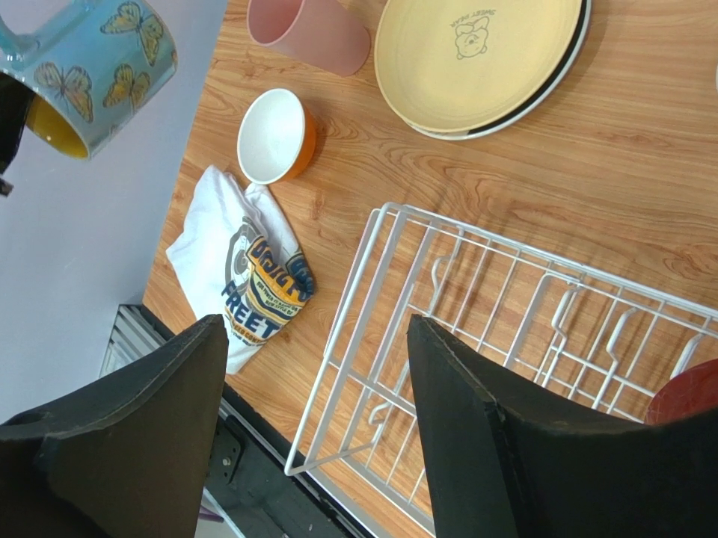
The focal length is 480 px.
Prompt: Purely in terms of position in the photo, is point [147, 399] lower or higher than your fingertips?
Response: lower

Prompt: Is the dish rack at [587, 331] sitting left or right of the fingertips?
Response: right

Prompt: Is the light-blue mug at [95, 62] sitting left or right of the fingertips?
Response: left

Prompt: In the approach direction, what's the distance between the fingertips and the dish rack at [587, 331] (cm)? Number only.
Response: 13.1

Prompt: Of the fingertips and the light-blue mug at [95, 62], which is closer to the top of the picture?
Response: the light-blue mug at [95, 62]

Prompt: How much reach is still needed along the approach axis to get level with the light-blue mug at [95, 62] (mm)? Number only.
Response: 249

